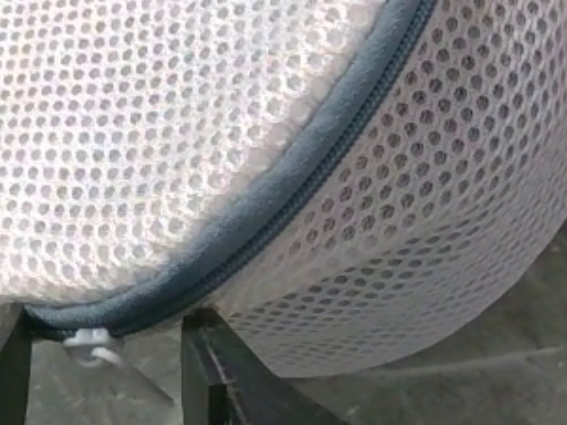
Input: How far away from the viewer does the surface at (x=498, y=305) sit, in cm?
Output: 23.9 centimeters
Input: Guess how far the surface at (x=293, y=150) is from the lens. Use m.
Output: 0.132 meters
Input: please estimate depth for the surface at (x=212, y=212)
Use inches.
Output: 5.2 inches
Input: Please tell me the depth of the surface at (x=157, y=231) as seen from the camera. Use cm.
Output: 13.5 centimeters
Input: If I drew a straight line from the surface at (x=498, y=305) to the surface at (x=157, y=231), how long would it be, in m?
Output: 0.132 meters
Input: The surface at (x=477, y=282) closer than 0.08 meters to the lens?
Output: no
